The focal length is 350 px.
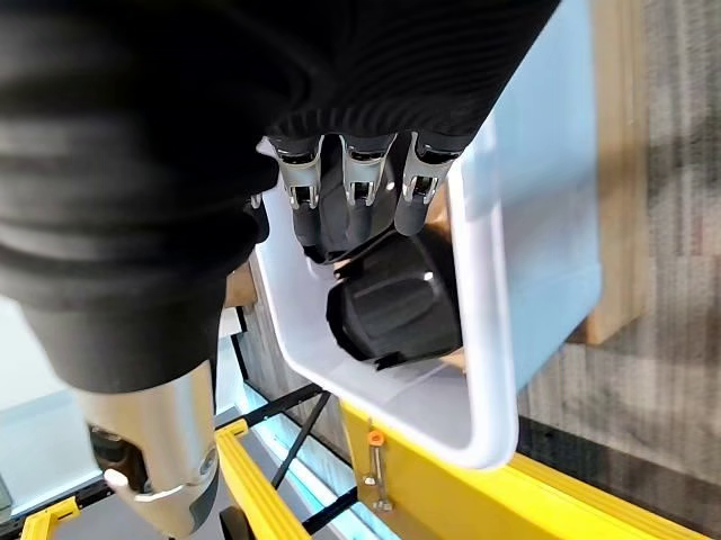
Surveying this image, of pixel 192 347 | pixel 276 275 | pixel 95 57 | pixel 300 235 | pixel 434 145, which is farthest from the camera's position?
pixel 276 275

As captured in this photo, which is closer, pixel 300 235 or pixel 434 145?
pixel 434 145

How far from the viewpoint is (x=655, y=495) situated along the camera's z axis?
2.054ft

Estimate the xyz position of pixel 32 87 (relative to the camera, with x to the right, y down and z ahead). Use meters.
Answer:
(-0.035, -0.023, 0.040)

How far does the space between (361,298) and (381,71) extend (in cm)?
40.0

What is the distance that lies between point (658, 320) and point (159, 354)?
0.728 metres

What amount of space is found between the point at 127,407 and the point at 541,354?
0.323 meters

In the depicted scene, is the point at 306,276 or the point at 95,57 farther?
the point at 306,276

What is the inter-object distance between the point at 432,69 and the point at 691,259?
0.662 metres

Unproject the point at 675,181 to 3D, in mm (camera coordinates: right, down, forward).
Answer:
(475, -152, 506)

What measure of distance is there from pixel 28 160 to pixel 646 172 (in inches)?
27.74

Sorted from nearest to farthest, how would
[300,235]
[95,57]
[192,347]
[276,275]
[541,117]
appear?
[95,57] → [192,347] → [300,235] → [541,117] → [276,275]

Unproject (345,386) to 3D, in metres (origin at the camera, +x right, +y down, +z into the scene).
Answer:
(0.002, 0.127, 0.456)

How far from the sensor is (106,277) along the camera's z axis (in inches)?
2.05

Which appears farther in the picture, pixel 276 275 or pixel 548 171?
pixel 276 275

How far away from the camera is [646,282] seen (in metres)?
0.563

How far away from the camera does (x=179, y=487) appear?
8.3 centimetres

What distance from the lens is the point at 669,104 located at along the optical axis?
19.21 inches

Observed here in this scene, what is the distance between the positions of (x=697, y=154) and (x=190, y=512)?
0.694 metres

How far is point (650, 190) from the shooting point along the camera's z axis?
0.530 metres

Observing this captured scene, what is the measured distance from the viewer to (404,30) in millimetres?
56

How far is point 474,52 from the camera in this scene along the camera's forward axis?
0.064 m

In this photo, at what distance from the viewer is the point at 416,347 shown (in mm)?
424
